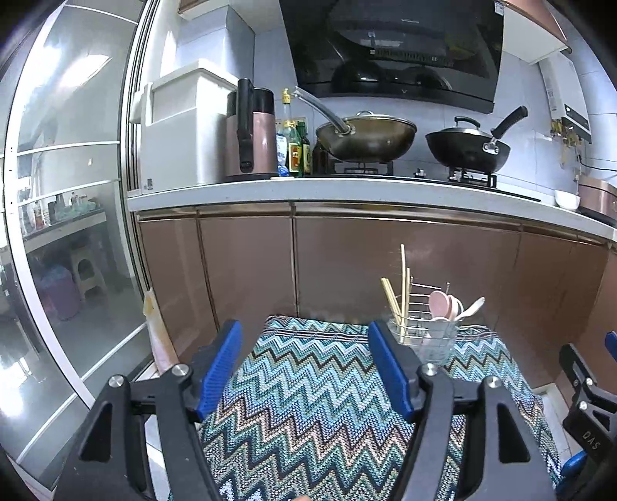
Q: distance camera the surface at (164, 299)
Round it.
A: 70 cm
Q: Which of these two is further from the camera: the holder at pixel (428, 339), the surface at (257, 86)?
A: The surface at (257, 86)
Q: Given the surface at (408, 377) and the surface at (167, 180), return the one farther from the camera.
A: The surface at (167, 180)
